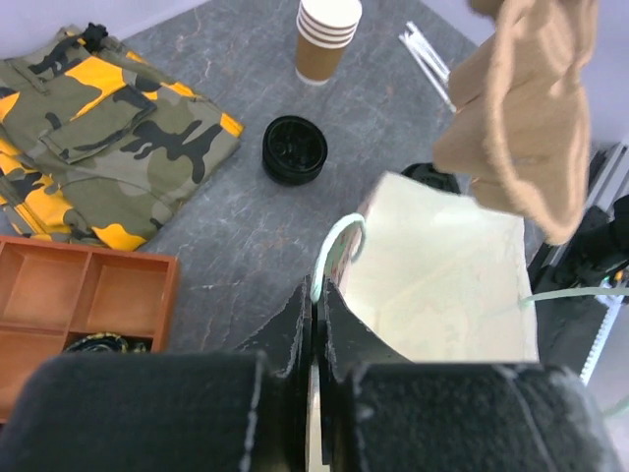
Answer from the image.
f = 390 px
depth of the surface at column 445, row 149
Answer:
Close to 18.4 cm.
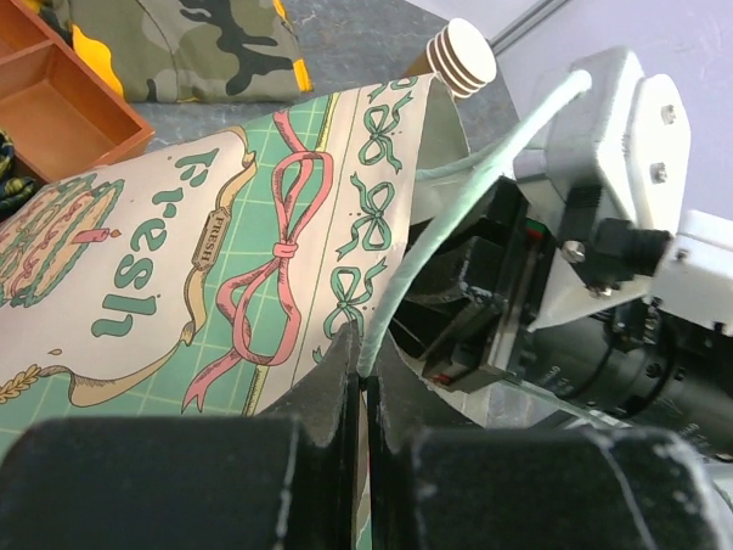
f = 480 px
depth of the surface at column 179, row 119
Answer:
Close to 44.2 cm.
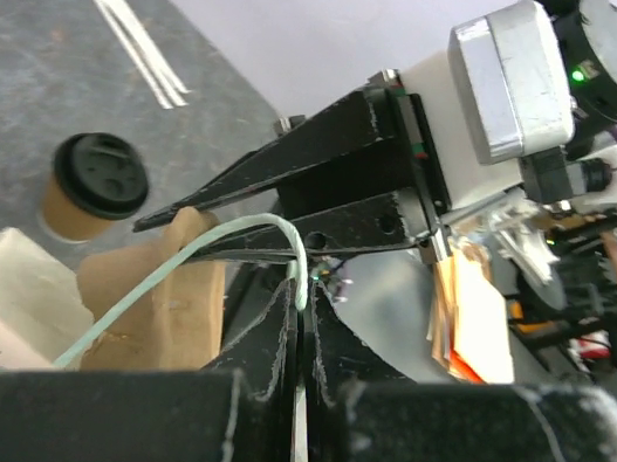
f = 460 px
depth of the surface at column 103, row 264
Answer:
Close to 17.9 cm.
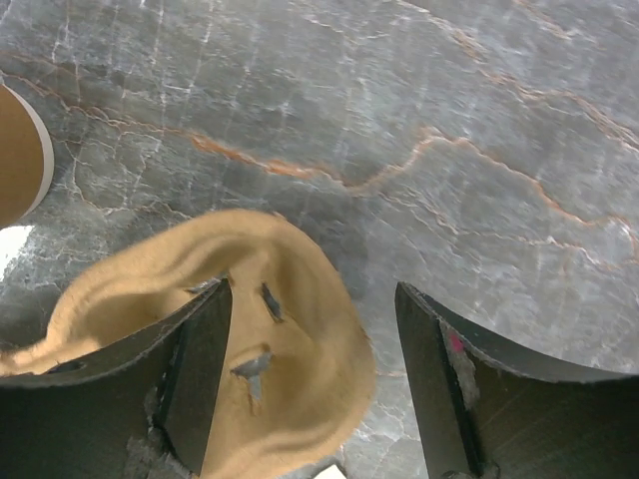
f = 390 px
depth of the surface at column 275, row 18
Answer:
Close to 15.9 cm.
